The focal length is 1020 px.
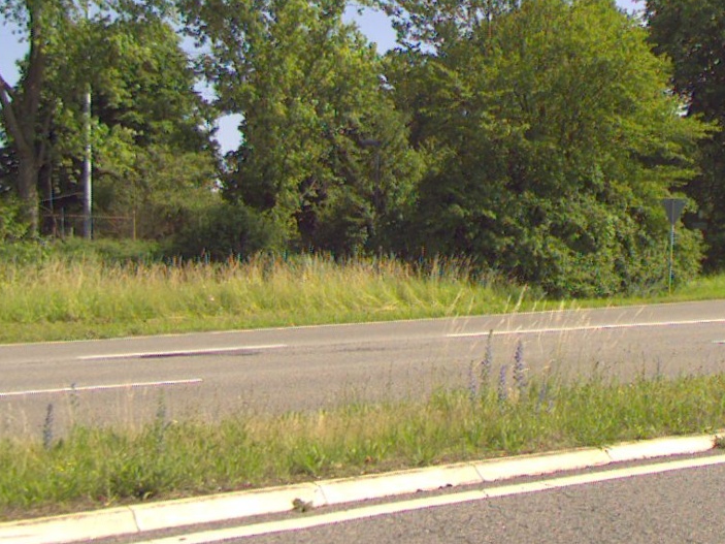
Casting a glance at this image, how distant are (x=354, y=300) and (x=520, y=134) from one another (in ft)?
22.7

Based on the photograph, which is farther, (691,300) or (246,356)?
(691,300)

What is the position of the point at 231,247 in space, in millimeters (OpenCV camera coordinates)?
(-4329, -818, 33793)

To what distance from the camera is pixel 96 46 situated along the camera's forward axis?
31.3 metres

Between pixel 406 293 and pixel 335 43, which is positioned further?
pixel 335 43

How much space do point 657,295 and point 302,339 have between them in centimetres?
1435

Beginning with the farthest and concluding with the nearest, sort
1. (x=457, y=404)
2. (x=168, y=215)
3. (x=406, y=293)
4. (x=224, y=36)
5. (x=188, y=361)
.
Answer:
1. (x=224, y=36)
2. (x=168, y=215)
3. (x=406, y=293)
4. (x=188, y=361)
5. (x=457, y=404)

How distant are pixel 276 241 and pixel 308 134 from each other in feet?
21.1

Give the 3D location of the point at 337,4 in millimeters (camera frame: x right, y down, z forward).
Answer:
(-947, -9953, 38853)

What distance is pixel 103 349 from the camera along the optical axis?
1430 centimetres

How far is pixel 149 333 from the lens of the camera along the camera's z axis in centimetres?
1675

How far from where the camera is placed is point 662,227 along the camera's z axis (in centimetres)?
3085

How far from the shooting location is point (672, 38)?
4439 cm

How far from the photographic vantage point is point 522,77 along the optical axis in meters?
27.0

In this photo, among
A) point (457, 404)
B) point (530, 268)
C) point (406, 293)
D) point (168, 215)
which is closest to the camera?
point (457, 404)

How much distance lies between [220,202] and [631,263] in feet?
43.6

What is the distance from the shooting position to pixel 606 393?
299 inches

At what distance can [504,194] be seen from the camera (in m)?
26.9

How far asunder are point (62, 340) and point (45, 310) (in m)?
3.56

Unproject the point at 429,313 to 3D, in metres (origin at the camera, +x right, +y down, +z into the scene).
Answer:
(1.41, 0.81, 21.26)

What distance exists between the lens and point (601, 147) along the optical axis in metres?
27.9

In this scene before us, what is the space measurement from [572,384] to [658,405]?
726 mm
